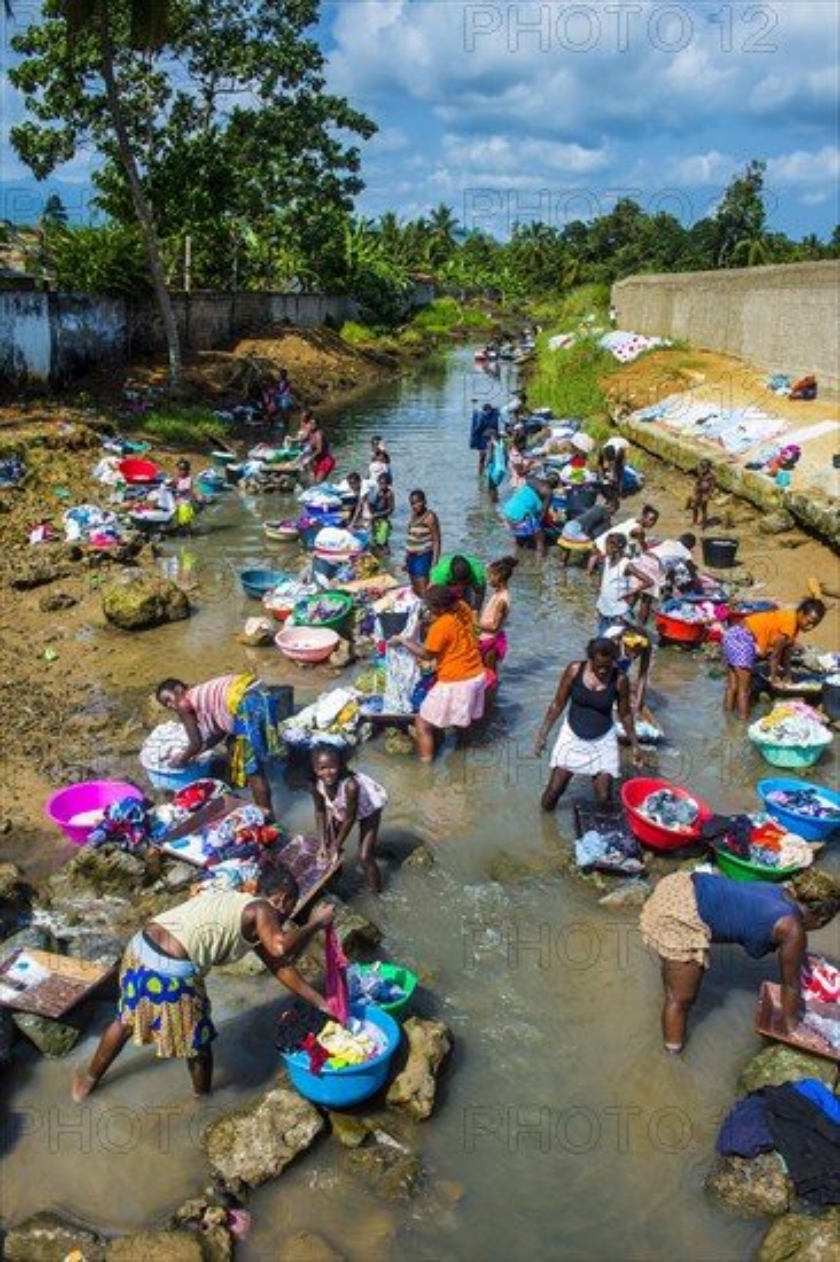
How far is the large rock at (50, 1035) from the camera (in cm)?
532.4
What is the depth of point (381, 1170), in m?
4.727
